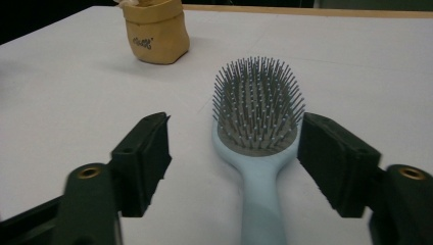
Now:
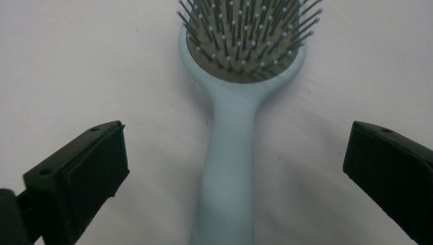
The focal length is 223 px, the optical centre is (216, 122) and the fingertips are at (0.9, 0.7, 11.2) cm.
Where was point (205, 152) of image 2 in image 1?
[240, 216]
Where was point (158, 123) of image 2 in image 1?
[199, 196]
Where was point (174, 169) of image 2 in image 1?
[215, 233]
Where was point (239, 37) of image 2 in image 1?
[255, 125]
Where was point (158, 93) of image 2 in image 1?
[198, 174]
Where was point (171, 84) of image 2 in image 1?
[207, 167]
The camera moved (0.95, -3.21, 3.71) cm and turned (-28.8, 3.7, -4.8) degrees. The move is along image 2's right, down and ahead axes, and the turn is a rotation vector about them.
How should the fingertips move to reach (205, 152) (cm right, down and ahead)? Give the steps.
Match in image 1: (240, 216)
Lens distortion: small
Without the rotation = (240, 216) rotated by (28.8, -3.7, 4.8) degrees = (221, 100)
Shift in y = 100 − 152 = -52 px
Pixels from centre = 100 − 122 = -22 px
Depth = (focal length × move down − pixels from centre × move ahead) ÷ shift = (223 × (-3.21) − (-22) × 3.71) ÷ (-52) = (-715.83 − (-81.62)) ÷ (-52) = -634.21 ÷ (-52) = 12.2 cm
Right of the camera = (x − centre x) × depth ÷ focal length = (205 − 216) × 12.2 ÷ 223 = -0.6 cm
Down from the camera = (y − centre y) × depth ÷ focal length = (152 − 122) × 12.2 ÷ 223 = 1.6 cm
From the fingertips = (right, down, depth) − fingertips = (-0.6, 1.6, 12.2) − (0.9, 0.7, 11.2) = (-1.5, 0.9, 1.0) cm
Between the fingers? maybe
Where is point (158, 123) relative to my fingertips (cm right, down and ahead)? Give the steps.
Match in image 1: (199, 196)
Lens distortion: small
Without the rotation = (199, 196) rotated by (28.8, -3.7, 4.8) degrees = (184, 79)
Shift in y = 79 − 123 = -44 px
Pixels from centre = 79 − 122 = -43 px
Depth = (focal length × move down − pixels from centre × move ahead) ÷ shift = (223 × (-3.21) − (-43) × 3.71) ÷ (-44) = (-715.83 − (-159.53)) ÷ (-44) = -556.3 ÷ (-44) = 12.6 cm
Right of the camera = (x − centre x) × depth ÷ focal length = (158 − 216) × 12.6 ÷ 223 = -3.3 cm
Down from the camera = (y − centre y) × depth ÷ focal length = (123 − 122) × 12.6 ÷ 223 = 0.1 cm
From the fingertips = (right, down, depth) − fingertips = (-3.3, 0.1, 12.6) − (0.9, 0.7, 11.2) = (-4.2, -0.6, 1.4) cm
Between the fingers? no
